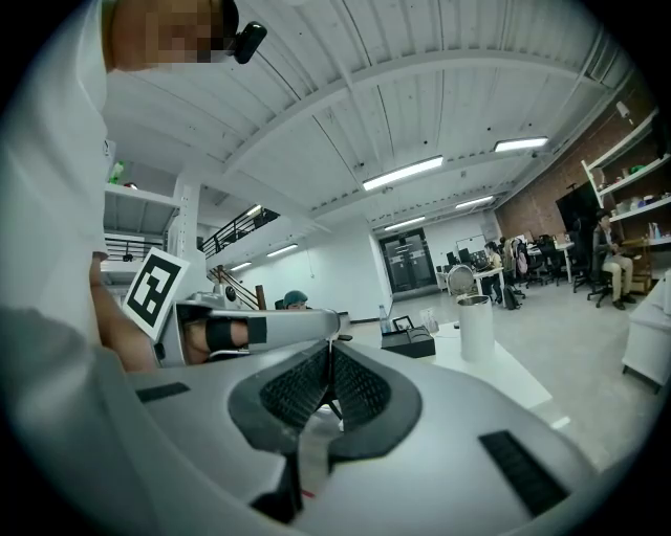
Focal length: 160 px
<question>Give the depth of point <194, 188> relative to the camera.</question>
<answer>Approx. 3.9 ft</answer>
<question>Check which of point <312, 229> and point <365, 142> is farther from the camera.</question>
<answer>Point <312, 229></answer>
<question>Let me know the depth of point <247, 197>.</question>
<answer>Approx. 6.5 ft</answer>
